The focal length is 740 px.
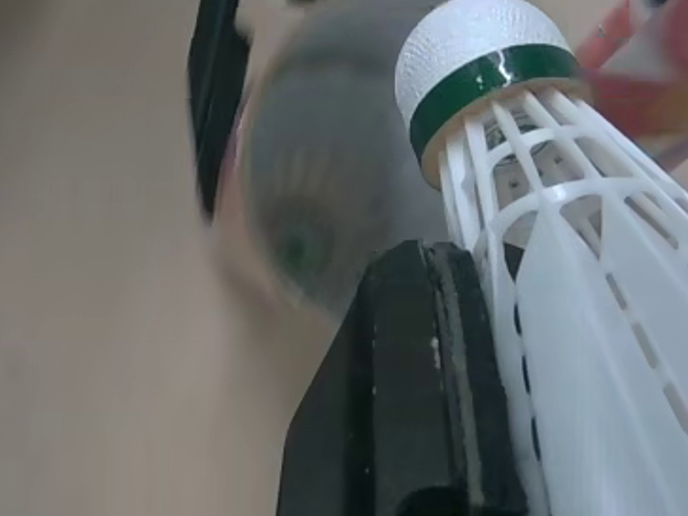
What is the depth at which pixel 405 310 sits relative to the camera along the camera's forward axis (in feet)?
0.232

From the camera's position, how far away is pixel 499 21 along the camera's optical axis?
0.328 ft

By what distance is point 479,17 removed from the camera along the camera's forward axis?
101mm

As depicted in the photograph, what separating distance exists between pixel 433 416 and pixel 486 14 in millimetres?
63

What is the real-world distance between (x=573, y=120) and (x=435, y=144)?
19 mm

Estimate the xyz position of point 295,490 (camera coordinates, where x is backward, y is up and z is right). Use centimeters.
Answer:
(-6.5, -2.0, -0.4)

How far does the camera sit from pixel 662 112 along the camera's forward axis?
0.248 meters

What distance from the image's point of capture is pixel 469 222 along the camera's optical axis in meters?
0.086

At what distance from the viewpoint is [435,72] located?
0.327 ft

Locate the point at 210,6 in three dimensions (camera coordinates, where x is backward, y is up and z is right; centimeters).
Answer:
(-17.7, 6.1, -3.2)

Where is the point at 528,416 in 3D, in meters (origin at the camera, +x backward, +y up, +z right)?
(-0.065, -0.014, 0.016)

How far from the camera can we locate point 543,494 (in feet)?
0.203

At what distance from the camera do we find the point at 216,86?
0.602 ft

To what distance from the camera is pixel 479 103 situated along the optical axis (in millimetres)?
93
